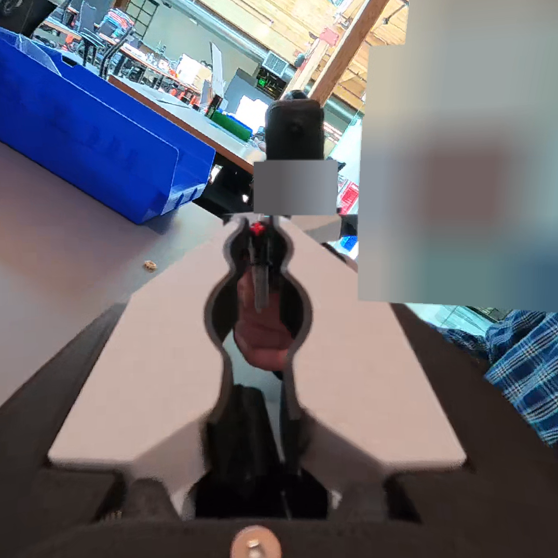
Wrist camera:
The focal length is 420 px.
[INFO] deeper object, the point at (223, 461) vs the point at (59, 429): the point at (223, 461)
[INFO] the point at (204, 417) observed depth: 70 millimetres
[INFO] the point at (522, 390) compared to the point at (449, 474), nearer: the point at (449, 474)
[INFO] the point at (9, 207) depth value: 350 millimetres
[INFO] distance from the point at (522, 390) to the point at (59, 429): 274 millimetres
[INFO] distance between the point at (373, 394) and the point at (449, 474): 16 millimetres
